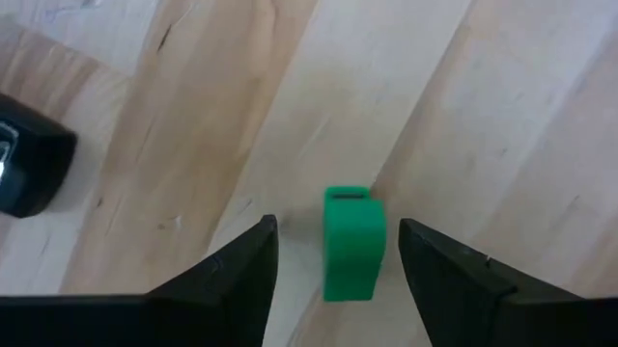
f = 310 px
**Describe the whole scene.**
Two black gripper fingers reach in from the bottom of the picture, with a small green block between them on a light wooden surface. Part of a shiny black object shows at the left edge, and the rest of the surface is mostly bare wood with a visible grain.

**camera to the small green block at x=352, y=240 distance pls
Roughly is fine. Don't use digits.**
Ninety-nine millimetres.

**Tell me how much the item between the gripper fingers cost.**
I can't tell what it cost from a photo.

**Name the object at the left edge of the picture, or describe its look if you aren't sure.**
It is a shiny black object with rounded corners, only partly in view, and I can't tell exactly what it is.

